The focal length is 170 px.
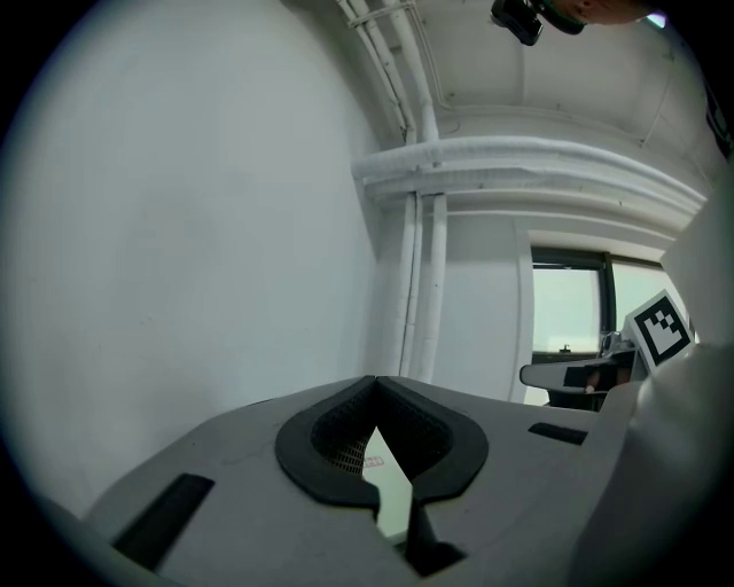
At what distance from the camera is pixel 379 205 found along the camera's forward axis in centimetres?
132.3

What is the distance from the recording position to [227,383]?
1.373ft

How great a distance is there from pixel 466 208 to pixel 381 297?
0.94m

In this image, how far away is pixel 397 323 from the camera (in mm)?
977

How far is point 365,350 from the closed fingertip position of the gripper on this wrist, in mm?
1199

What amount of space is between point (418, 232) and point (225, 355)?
1119mm

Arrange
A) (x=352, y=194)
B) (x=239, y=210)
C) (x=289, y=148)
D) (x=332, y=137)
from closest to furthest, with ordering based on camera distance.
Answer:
(x=239, y=210)
(x=289, y=148)
(x=332, y=137)
(x=352, y=194)

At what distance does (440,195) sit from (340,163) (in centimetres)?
66.1

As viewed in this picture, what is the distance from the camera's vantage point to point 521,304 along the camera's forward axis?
88.4cm

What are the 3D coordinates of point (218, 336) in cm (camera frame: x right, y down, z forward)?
(-44.5, 12.6, 40.7)

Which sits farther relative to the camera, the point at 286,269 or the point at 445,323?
the point at 445,323

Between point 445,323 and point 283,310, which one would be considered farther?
point 445,323

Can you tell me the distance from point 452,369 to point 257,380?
3.501ft

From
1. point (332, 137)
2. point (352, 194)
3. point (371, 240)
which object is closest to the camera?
point (332, 137)

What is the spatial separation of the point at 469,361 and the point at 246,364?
3.831ft

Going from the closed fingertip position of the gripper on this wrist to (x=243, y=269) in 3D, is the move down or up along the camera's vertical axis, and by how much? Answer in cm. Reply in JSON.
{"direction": "up", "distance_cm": 12.9}

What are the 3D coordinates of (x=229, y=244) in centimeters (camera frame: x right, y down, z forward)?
(-41.9, -14.7, 42.7)

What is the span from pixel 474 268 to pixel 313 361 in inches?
43.91

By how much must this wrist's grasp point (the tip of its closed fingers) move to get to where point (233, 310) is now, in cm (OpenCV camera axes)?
(-42.7, -0.3, 34.1)

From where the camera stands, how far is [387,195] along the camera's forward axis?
1.19m

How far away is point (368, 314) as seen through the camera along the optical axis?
1271 millimetres

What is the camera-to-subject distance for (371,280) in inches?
49.88

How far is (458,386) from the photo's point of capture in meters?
0.96

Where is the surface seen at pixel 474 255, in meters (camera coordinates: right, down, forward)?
(0.708, -0.263, 1.058)

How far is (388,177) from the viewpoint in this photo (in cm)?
102.0

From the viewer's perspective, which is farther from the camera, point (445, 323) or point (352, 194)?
point (445, 323)

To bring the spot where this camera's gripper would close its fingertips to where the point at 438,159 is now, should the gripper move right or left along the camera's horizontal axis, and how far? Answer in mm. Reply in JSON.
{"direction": "right", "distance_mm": 359}
